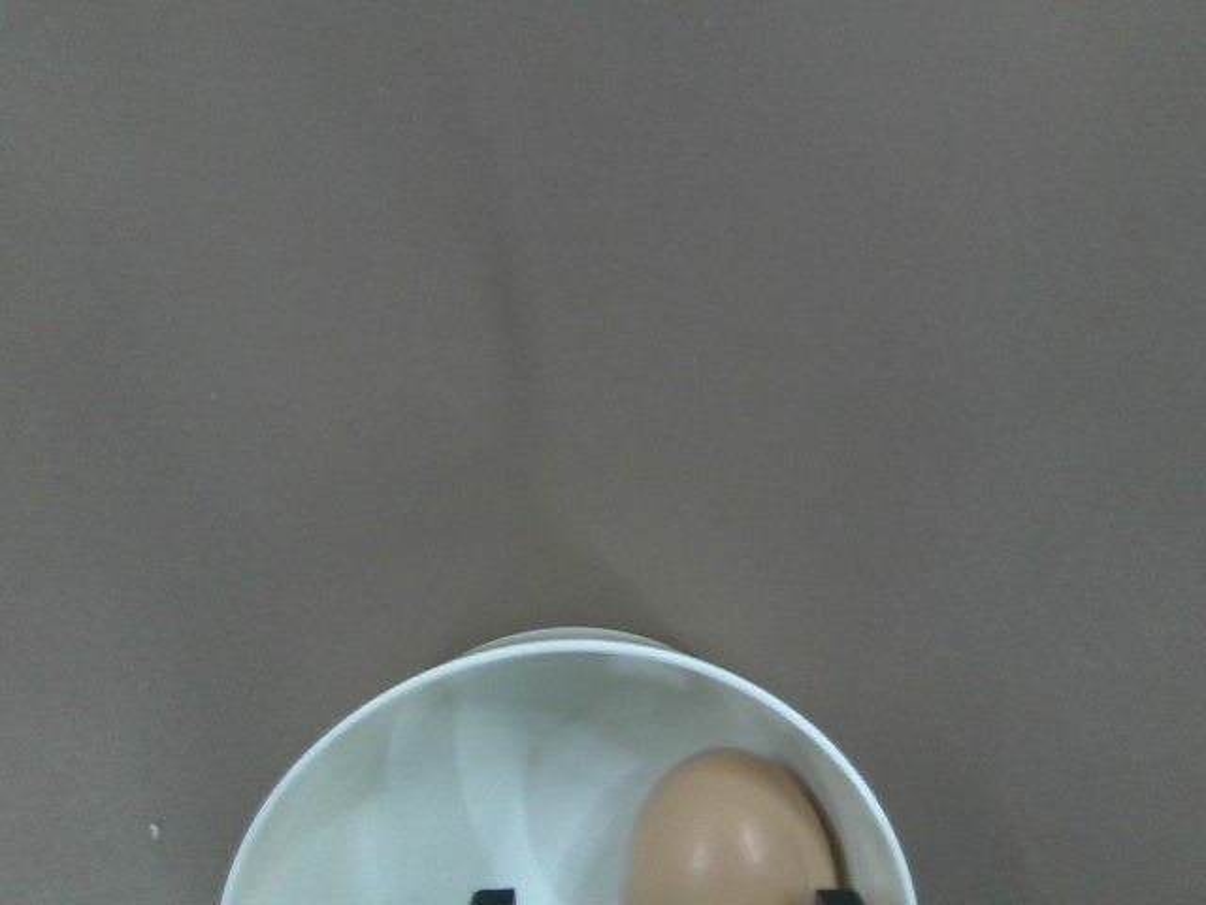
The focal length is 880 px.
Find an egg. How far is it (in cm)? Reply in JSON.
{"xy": [726, 834], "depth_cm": 16.2}
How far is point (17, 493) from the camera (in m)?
0.182
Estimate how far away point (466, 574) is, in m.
0.187
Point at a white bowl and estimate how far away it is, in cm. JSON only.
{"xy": [500, 772], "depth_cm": 18.4}
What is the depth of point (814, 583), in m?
0.190
